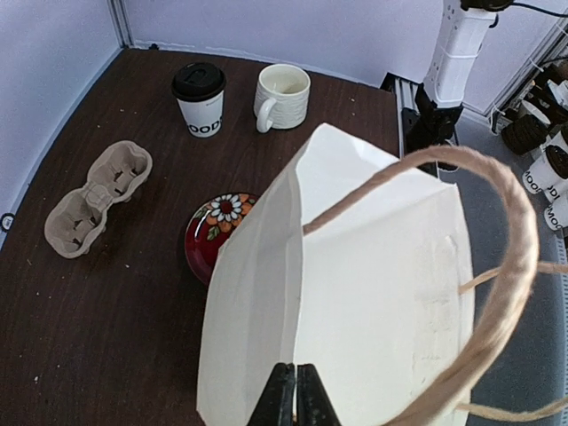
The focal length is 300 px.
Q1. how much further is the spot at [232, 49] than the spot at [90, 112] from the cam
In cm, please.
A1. 15.8

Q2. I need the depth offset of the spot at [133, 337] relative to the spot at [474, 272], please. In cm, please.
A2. -10.7

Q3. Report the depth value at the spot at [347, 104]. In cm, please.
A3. 59.3

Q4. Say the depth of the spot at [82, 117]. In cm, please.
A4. 50.3

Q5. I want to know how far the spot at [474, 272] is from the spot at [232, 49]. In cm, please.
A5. 74.6

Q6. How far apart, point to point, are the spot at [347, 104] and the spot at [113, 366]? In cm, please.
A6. 64.0

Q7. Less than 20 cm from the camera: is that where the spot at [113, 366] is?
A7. No

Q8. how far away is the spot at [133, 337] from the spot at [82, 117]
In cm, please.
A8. 46.7

